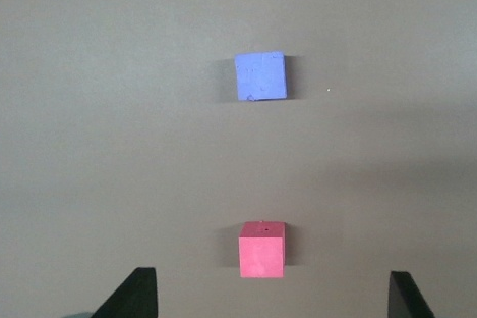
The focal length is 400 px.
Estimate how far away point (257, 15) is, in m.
0.55
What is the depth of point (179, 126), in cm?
57.1
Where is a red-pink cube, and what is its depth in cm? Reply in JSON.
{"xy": [261, 239], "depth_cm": 54.0}
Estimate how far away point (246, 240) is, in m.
0.54
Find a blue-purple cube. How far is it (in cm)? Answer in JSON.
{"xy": [259, 70], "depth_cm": 50.3}
